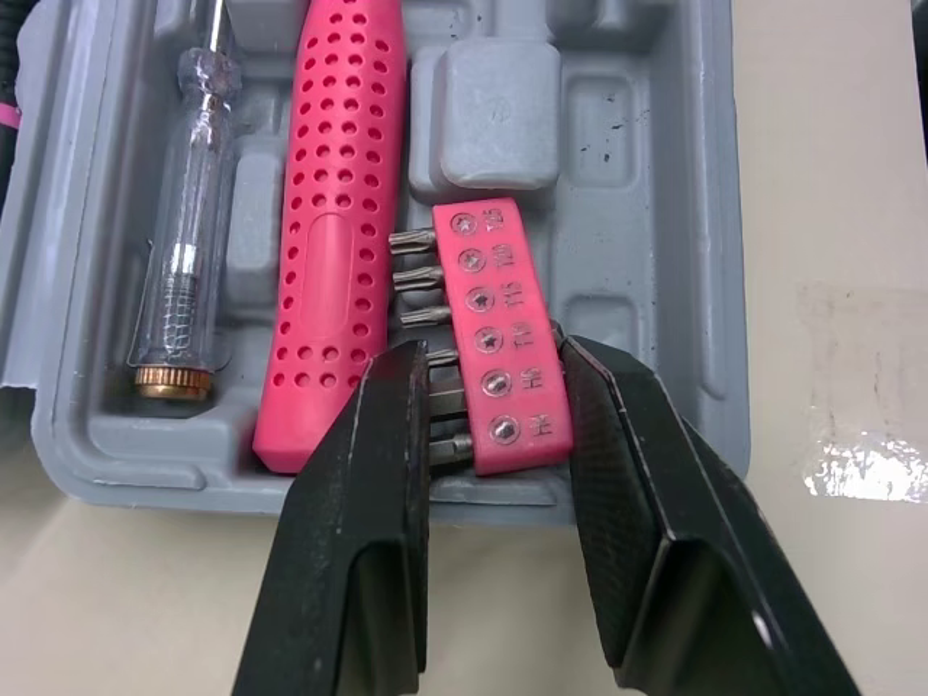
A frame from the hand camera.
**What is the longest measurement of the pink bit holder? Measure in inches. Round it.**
It measures roughly 2 inches.

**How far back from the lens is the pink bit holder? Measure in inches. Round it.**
Estimated at 4 inches.

